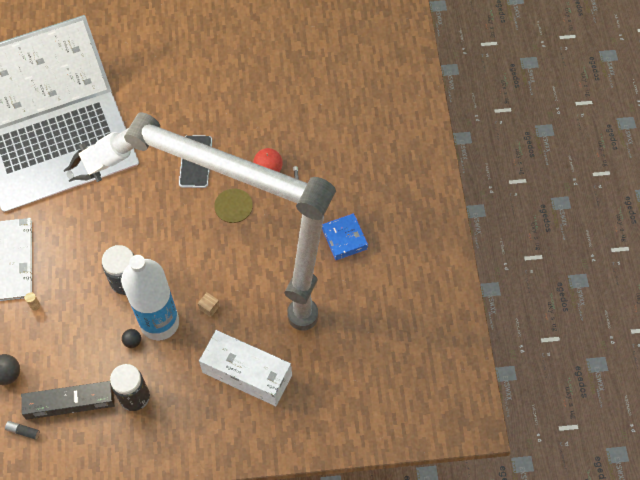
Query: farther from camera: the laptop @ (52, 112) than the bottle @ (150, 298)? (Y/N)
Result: Y
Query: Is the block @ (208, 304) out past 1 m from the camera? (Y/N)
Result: Y
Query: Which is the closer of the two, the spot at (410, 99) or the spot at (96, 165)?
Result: the spot at (96, 165)
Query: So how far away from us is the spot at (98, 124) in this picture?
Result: approximately 2.66 m
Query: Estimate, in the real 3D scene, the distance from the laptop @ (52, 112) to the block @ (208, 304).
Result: approximately 0.66 m
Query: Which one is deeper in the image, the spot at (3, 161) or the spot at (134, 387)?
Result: the spot at (3, 161)
